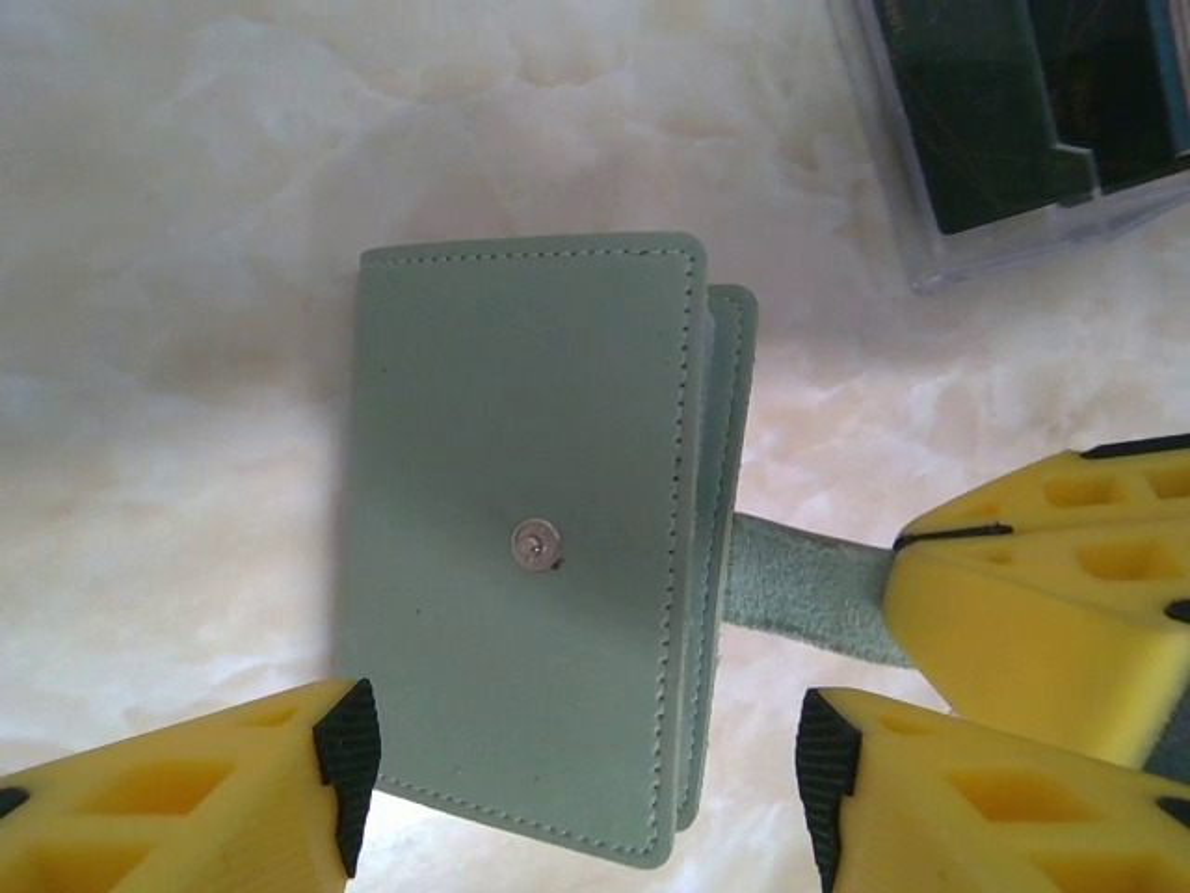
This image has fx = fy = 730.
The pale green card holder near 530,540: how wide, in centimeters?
That'd be about 7.3 cm.
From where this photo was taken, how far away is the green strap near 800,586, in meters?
Around 0.123 m.
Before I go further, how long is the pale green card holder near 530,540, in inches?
That's around 4.1 in.
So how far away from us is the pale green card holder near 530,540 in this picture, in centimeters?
I'd estimate 12.6 cm.
